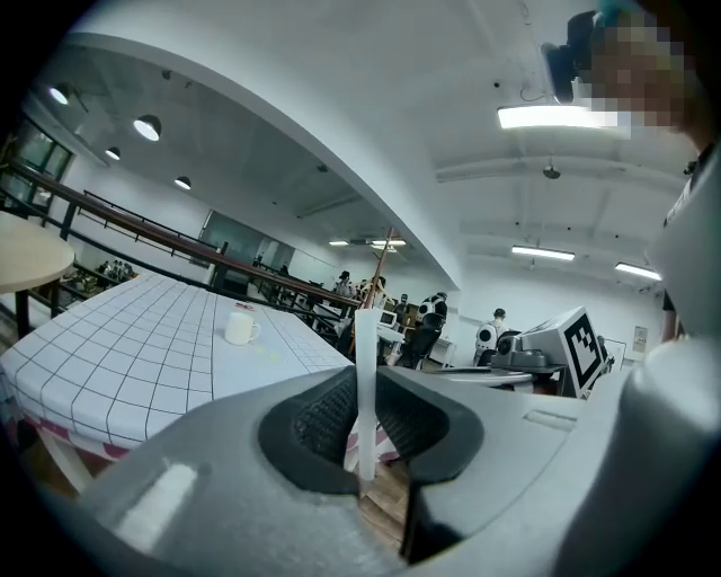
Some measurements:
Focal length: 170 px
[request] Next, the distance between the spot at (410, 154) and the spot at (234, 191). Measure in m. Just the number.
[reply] 3.4
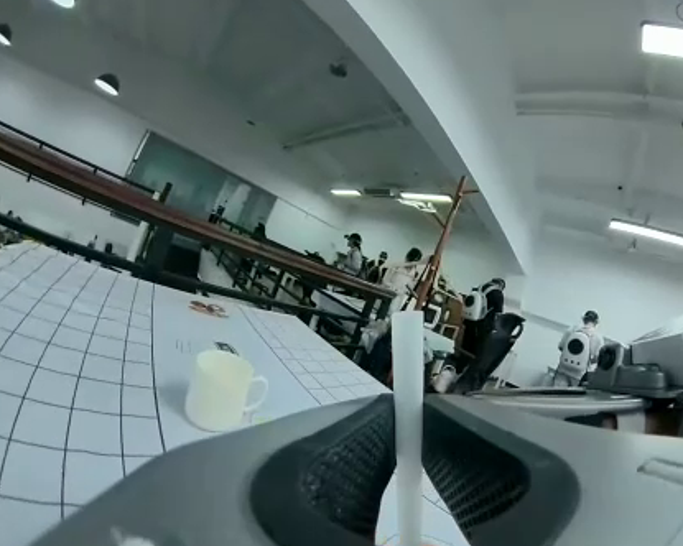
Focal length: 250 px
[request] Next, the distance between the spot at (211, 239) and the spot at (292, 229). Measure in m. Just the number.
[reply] 3.5
